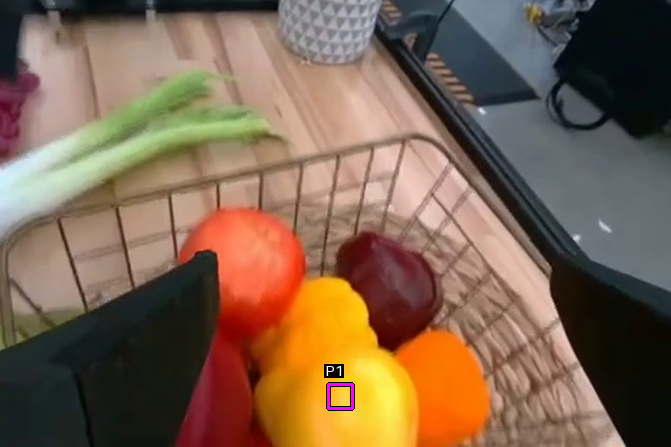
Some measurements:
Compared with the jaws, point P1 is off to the left.
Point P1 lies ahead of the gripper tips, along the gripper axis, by 74 mm.
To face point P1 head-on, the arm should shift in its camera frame down.
